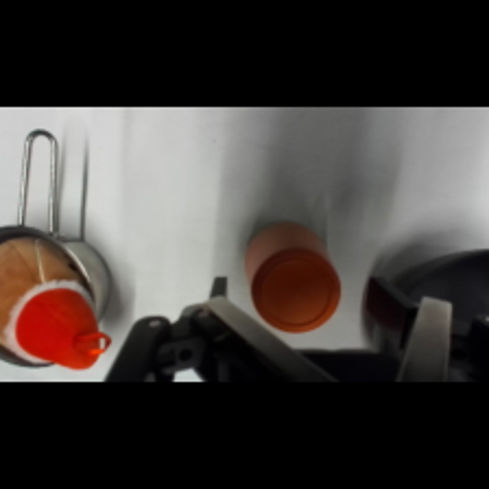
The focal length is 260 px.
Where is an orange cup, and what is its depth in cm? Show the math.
Position in the image: (295, 287)
Edge pixels: (253, 295), (329, 262)
Size in the image = sqrt((329 - 253)^2 + (295 - 262)^2) = 83 px
Actual size ≈ 5.4 cm
Depth = focal length * actual size / size in the image = 260 * 5.4 / 83 = 16.9 cm
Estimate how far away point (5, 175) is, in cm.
26.9
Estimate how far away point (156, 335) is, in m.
0.094
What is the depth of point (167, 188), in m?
0.261
